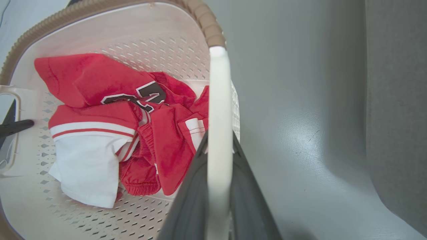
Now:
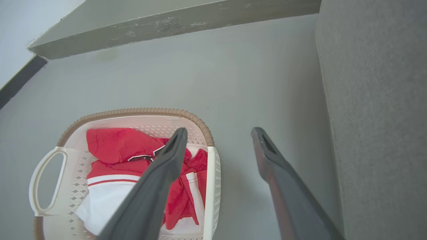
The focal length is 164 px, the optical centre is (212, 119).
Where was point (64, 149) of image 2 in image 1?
[14, 89]
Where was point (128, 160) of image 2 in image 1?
[102, 103]
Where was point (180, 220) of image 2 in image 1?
[181, 183]
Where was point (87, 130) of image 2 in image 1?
[35, 60]
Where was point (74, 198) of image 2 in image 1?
[44, 154]
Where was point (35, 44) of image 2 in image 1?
out of view
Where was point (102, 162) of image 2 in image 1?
[67, 106]
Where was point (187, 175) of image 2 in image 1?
[187, 123]
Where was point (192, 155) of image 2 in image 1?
[197, 96]
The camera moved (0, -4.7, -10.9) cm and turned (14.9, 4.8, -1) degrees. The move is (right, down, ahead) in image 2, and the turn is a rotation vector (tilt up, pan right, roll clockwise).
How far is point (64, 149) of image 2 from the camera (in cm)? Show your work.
Same point in image 1: (14, 89)
Lens distortion: too large to triangulate
Depth ≈ 28.0 cm
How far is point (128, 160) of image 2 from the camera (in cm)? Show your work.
Same point in image 1: (102, 103)
Lens distortion: small
Corrected for the turn = (102, 103) rotated by (-14.9, -4.8, 1) degrees = (80, 144)
Disparity in x = 80 − 128 = -48 px
Pixels from centre = 80 − 212 = -132 px
Depth = (focal length × move right − pixels from centre × move ahead) ÷ disparity = (164 × 0 − (-132) × (-10.9)) ÷ (-48) = (0 − 1438.8) ÷ (-48) = -1438.8 ÷ (-48) = 30.0 cm
